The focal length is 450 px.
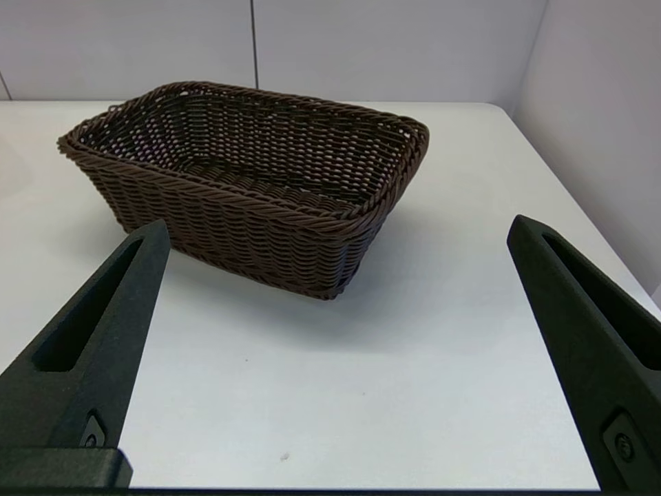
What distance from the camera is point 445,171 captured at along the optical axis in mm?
576

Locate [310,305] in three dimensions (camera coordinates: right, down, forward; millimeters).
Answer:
(-17, 46, 360)

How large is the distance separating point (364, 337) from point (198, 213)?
0.514 ft

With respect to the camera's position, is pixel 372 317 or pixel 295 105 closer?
pixel 372 317

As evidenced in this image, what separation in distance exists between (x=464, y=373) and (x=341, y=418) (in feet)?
0.320

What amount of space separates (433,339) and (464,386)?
4.4 cm

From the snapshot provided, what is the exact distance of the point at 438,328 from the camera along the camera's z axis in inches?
13.97

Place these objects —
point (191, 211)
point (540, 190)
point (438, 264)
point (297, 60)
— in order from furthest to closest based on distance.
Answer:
1. point (297, 60)
2. point (540, 190)
3. point (438, 264)
4. point (191, 211)

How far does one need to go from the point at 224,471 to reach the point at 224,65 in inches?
23.48

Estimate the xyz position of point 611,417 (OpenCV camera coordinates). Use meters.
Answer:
(0.052, 0.032, 0.087)

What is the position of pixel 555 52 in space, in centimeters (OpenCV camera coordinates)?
(30.0, -26.3, 63.3)

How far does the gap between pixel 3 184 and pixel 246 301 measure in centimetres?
35.4

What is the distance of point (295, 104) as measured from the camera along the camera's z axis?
459 millimetres

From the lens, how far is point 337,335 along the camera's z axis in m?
0.337

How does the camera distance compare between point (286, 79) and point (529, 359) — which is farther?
point (286, 79)

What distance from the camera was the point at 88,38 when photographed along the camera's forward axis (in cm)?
61.7

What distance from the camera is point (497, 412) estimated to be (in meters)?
0.299

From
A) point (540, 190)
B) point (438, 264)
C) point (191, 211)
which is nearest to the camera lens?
point (191, 211)

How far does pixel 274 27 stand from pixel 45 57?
1.192ft

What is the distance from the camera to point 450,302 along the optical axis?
0.382 m

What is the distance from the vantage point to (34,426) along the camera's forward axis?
57 mm

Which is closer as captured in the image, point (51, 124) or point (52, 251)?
point (52, 251)

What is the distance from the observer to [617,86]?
1.691ft
